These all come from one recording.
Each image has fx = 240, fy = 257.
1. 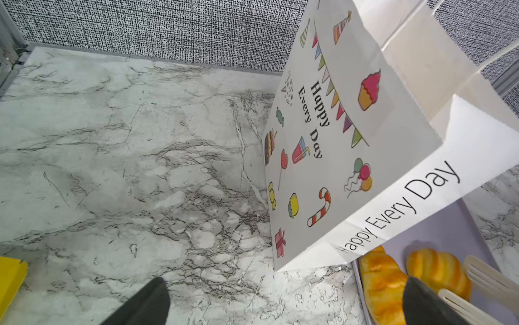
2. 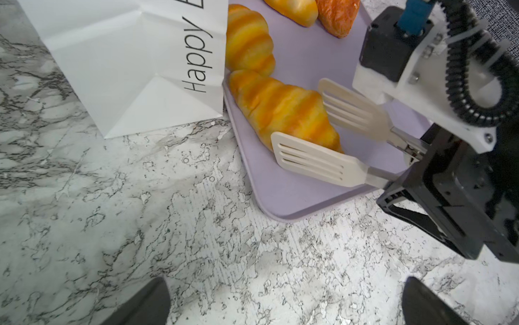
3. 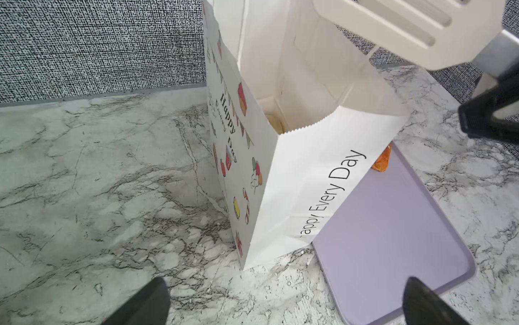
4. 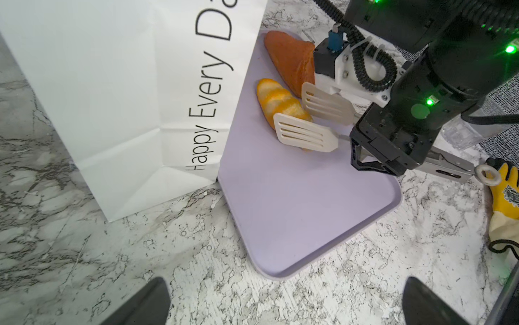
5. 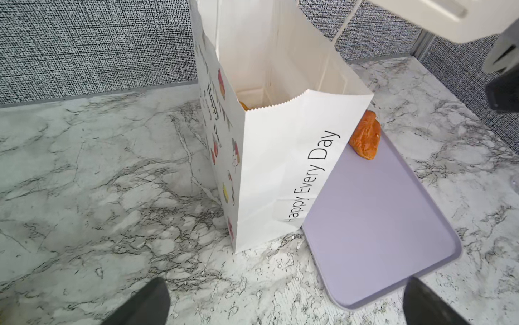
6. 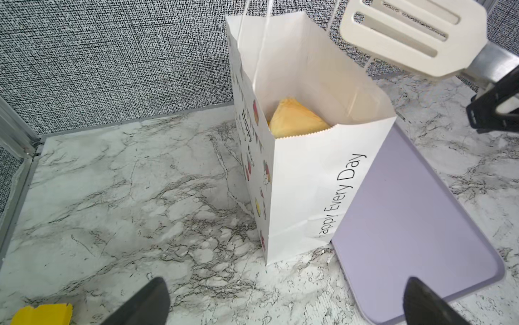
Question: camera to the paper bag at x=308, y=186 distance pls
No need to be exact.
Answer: 25cm.

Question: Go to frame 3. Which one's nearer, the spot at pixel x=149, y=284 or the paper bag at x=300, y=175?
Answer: The spot at pixel x=149, y=284.

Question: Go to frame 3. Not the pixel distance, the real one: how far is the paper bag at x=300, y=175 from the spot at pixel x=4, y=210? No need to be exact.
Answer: 43cm.

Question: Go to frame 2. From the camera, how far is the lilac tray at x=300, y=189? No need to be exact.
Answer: 25cm.

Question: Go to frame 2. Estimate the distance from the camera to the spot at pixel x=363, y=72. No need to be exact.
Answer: 15cm.

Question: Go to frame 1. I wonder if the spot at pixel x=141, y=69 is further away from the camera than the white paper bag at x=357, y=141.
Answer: Yep.

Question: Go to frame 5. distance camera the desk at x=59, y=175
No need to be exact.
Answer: 43cm.

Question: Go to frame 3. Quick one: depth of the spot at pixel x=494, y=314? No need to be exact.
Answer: 35cm.

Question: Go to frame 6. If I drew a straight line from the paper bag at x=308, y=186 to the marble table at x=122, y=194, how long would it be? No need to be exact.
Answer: 38cm.

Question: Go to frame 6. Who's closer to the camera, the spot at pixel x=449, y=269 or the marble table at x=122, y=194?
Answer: The spot at pixel x=449, y=269.

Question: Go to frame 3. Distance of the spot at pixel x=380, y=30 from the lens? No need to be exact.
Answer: 12cm.

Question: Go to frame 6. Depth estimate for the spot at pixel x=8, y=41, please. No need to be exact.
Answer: 46cm.

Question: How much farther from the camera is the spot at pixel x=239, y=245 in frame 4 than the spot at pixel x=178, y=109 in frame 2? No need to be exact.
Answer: 4cm.

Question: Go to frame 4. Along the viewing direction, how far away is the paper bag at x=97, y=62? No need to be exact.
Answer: 12cm.

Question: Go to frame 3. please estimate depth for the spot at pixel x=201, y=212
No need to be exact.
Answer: 40cm.

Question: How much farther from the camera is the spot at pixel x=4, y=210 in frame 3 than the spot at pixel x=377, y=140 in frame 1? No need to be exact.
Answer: 23cm.

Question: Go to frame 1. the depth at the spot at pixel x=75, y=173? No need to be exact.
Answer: 35cm.

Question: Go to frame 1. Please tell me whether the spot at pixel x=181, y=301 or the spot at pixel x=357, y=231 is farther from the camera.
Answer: The spot at pixel x=181, y=301.

